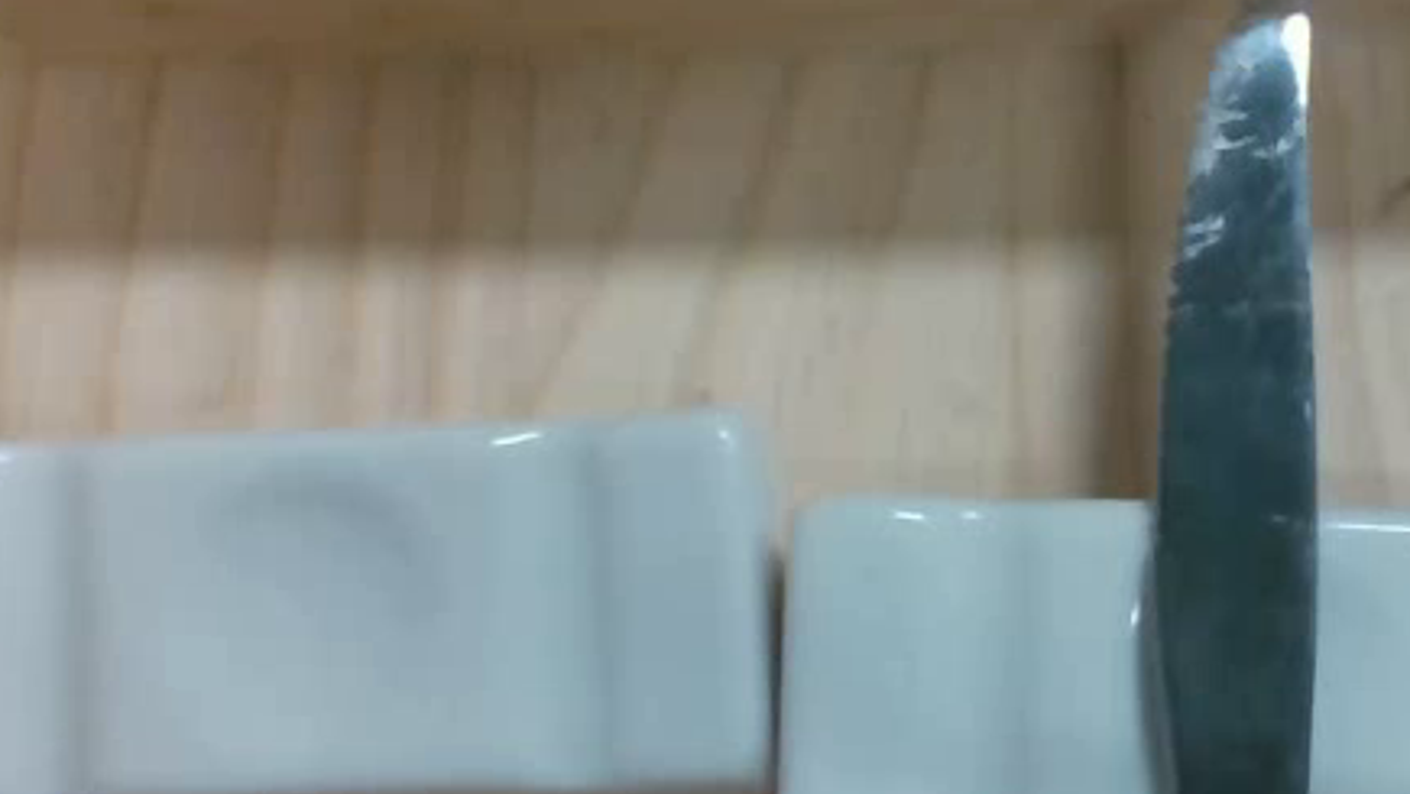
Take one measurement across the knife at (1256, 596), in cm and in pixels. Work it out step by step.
Real span ≈ 1.7 cm
Edge pixels: (1155, 596), (1314, 596)
Apparent span = 1314 − 1155 = 159 px
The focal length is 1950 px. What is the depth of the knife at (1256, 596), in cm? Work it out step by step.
Depth = focal length × real span ÷ apparent span = 1950 × 1.7 ÷ 159 = 20.8 cm
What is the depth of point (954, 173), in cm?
26.0
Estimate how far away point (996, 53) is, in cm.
26.4
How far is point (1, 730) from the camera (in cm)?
22.9
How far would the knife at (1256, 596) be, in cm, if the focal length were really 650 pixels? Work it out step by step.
Depth = focal length × real span ÷ apparent span = 650 × 1.7 ÷ 159 = 6.9 cm
